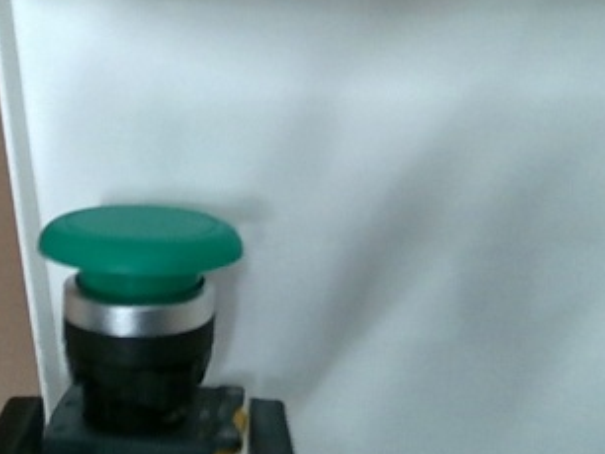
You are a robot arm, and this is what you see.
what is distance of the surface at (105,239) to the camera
That's 141 mm.

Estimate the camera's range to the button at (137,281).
Its depth is about 142 mm.

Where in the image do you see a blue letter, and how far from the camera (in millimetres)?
I can't see the blue letter here.

